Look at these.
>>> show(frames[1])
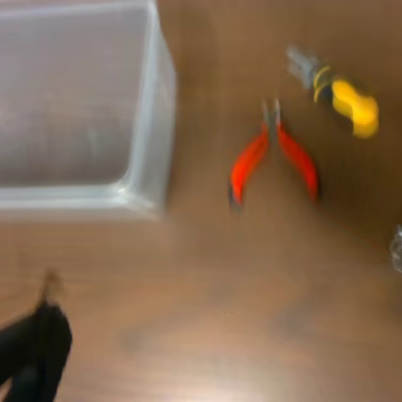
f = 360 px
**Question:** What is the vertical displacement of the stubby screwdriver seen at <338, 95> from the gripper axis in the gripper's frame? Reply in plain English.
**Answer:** The TCP, moving up or down in the tool frame to center on the stubby screwdriver seen at <338, 95>, needs to go 20 millimeters up.

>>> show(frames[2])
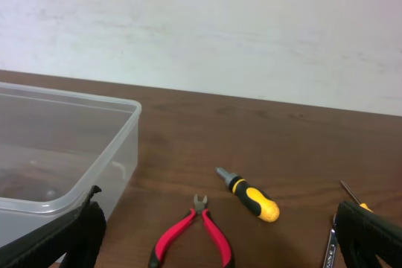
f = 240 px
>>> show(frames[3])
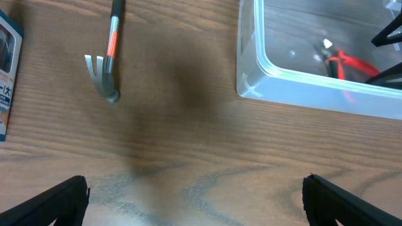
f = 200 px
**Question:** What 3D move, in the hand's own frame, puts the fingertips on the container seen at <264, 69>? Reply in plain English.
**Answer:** Reaching the container seen at <264, 69> means the fingers travel 54 millimeters to the right, 29 millimeters up and 104 millimeters forward.

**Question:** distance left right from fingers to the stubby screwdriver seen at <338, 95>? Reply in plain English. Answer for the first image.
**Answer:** In the left-right direction, the stubby screwdriver seen at <338, 95> is displaced from the claw by 89 millimeters to the right.

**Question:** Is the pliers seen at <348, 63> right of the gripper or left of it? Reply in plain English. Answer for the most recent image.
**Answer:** For alignment with the pliers seen at <348, 63>, the direction of travel is right.

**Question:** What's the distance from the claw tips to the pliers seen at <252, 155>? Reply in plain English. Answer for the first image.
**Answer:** The pliers seen at <252, 155> lie roughly 270 millimeters from the fingertips.

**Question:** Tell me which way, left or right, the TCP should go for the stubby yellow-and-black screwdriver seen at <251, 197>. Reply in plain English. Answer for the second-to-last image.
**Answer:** Aligning the TCP with the stubby yellow-and-black screwdriver seen at <251, 197> requires a shift to the right.

